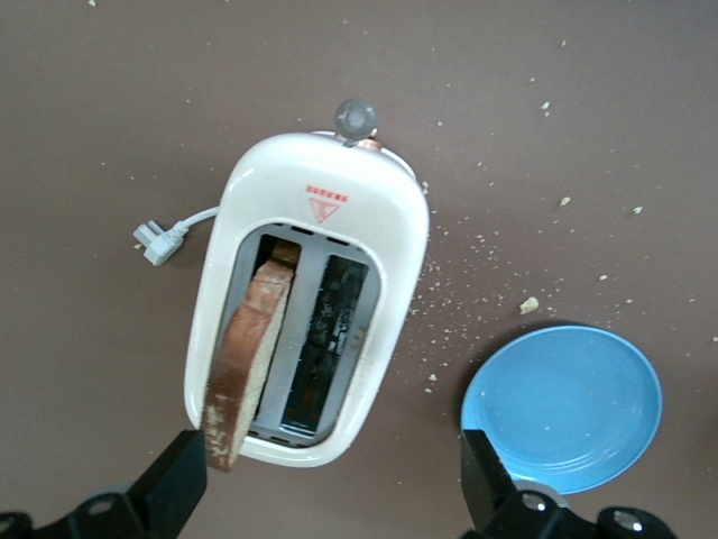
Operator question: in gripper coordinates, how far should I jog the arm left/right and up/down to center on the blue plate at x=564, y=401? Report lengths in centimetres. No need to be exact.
Move 22 cm to the right and 10 cm down.
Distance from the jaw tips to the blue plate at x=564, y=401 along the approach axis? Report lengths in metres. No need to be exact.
Looks like 0.28 m.
